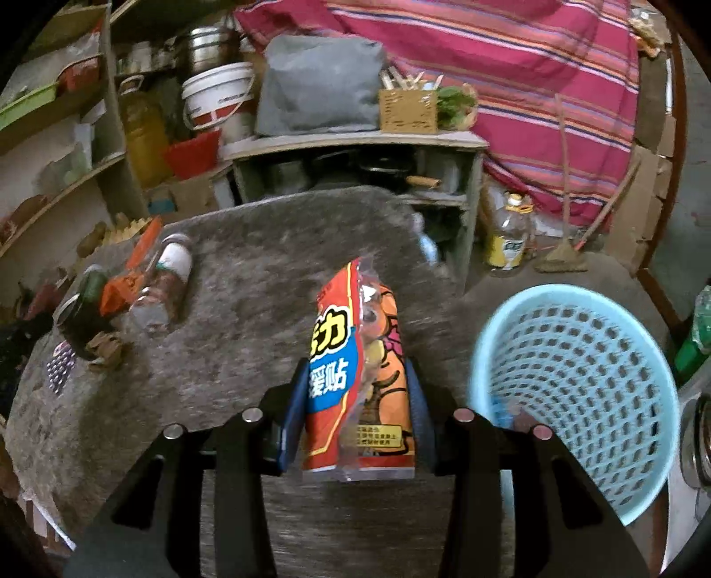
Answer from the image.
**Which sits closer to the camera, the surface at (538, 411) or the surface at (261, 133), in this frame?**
surface at (538, 411)

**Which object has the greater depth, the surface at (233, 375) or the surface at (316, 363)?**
surface at (233, 375)

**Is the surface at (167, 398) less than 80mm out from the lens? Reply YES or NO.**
NO

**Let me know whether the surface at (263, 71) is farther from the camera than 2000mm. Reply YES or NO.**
NO

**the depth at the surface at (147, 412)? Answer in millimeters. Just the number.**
171

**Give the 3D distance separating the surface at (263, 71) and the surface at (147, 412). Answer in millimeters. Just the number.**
1191

